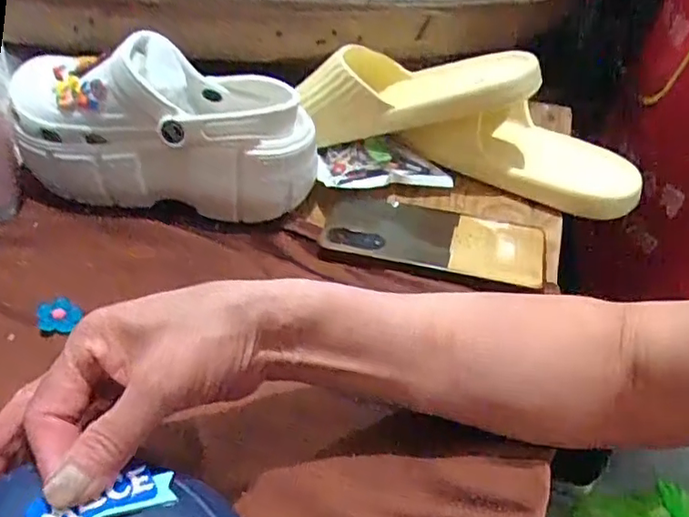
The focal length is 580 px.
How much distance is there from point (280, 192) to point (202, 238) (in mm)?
68

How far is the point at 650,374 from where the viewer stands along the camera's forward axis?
284 mm

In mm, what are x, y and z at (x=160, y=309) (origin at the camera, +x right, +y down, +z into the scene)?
(-80, 22, 256)

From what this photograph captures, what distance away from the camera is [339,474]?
30.5cm

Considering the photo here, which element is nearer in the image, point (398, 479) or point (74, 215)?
point (398, 479)

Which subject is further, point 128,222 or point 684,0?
point 684,0

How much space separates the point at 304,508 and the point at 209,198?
9.56 inches

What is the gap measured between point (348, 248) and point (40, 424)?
23.3 centimetres

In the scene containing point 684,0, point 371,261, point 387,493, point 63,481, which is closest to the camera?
point 63,481

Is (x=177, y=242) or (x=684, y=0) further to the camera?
(x=684, y=0)

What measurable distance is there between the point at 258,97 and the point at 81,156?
13.8 centimetres

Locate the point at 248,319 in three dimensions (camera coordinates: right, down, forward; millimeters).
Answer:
(-42, 27, 257)

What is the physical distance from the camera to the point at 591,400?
0.29m

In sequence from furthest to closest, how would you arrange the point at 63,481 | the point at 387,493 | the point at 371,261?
1. the point at 371,261
2. the point at 387,493
3. the point at 63,481

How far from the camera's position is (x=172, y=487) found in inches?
9.77

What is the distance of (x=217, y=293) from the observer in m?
0.27

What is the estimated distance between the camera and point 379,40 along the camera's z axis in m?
0.53

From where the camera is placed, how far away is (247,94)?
44.9 cm

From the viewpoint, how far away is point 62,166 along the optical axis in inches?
17.59

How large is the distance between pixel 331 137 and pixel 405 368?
278 mm

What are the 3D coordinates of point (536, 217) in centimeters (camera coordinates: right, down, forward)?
(15.7, -3.4, 47.2)

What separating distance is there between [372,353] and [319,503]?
0.267 feet

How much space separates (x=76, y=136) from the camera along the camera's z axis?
1.405 feet
